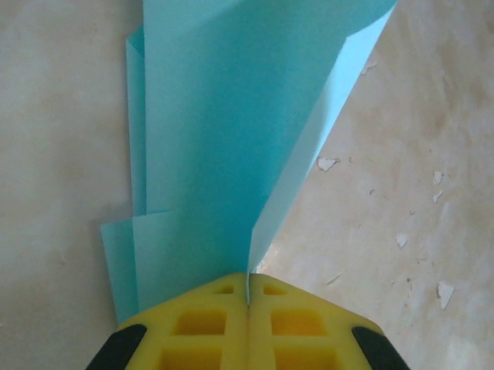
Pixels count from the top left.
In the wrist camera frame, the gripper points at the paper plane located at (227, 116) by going up.
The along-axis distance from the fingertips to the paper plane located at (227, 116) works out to 2.9 cm.
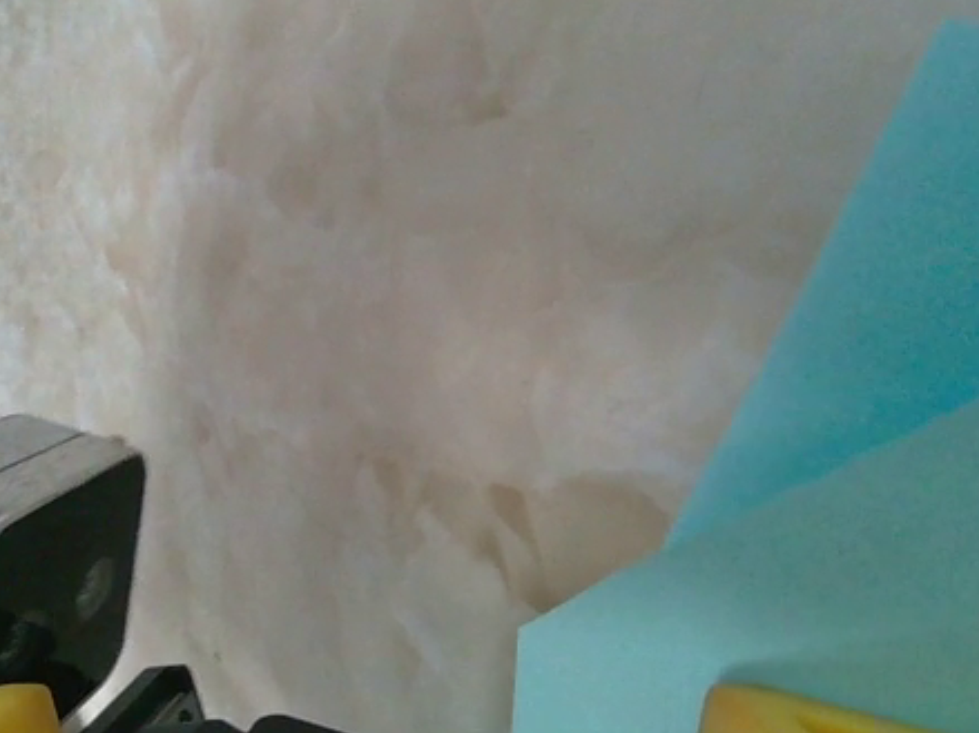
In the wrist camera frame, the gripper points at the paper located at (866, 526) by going up.
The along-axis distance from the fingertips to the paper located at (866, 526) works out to 1.0 cm.
